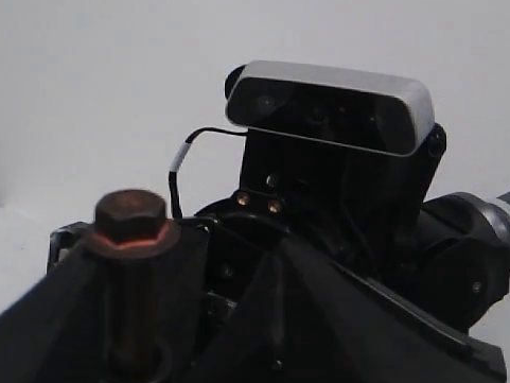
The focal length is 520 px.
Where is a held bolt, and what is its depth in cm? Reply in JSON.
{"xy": [130, 226], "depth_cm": 10.5}
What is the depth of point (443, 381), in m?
0.066
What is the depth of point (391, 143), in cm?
18.7
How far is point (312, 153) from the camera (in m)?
0.209
